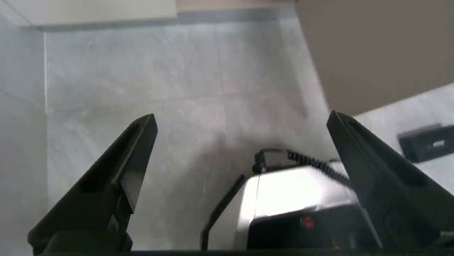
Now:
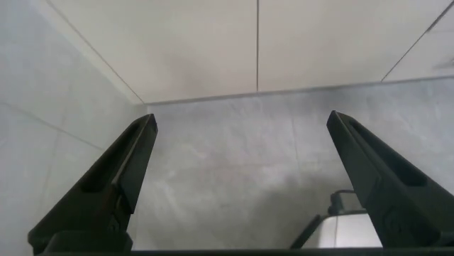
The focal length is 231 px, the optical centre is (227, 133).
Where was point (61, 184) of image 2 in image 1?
out of view
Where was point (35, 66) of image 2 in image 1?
out of view
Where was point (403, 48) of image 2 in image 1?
out of view
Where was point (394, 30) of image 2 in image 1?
out of view
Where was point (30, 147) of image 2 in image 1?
out of view
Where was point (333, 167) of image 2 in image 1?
[257, 98]
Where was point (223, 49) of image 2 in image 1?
out of view
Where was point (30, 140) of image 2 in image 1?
out of view
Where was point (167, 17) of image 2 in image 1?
out of view
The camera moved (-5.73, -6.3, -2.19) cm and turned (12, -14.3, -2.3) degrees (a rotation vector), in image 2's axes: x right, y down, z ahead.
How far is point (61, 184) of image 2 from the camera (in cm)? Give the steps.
Same point in image 1: out of view, so can't triangulate
Depth ~ 48.9 cm
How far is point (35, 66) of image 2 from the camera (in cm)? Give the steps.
Same point in image 1: out of view, so can't triangulate
Depth ~ 44.3 cm
